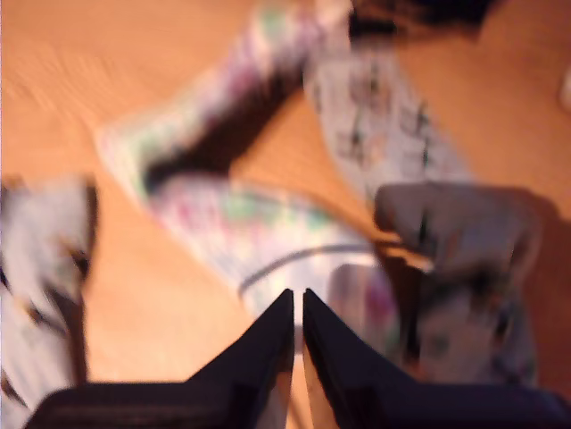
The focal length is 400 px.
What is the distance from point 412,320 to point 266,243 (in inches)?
3.23

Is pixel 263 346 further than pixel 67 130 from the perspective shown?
No

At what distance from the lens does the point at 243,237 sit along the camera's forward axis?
20.9 cm

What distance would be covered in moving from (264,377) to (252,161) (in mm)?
181

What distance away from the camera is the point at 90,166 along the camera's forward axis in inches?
9.88

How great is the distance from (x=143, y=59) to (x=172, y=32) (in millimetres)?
27

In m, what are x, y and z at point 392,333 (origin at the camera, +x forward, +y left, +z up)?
(0.190, -0.047, -0.055)

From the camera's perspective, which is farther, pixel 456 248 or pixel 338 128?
pixel 338 128

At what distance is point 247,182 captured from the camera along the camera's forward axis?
0.24 m

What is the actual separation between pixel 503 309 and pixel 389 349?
5.9 centimetres

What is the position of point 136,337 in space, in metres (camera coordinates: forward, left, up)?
(0.228, 0.087, -0.068)

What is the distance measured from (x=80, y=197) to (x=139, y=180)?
9.0cm

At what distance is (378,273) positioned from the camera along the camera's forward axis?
19.1 centimetres

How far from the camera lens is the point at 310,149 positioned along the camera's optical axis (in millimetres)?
248

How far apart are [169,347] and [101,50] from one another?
7.70 inches

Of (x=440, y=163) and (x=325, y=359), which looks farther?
(x=440, y=163)

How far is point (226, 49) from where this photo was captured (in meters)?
0.27

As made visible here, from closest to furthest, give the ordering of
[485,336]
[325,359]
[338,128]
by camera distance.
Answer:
1. [325,359]
2. [485,336]
3. [338,128]

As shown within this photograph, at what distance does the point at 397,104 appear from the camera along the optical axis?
0.23 metres

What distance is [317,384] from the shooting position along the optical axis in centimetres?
9.9

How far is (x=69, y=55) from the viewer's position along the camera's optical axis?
26.8 centimetres

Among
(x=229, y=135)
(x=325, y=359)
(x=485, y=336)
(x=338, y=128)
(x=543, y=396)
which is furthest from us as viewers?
(x=229, y=135)

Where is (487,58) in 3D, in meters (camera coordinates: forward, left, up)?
(0.255, -0.123, 0.099)
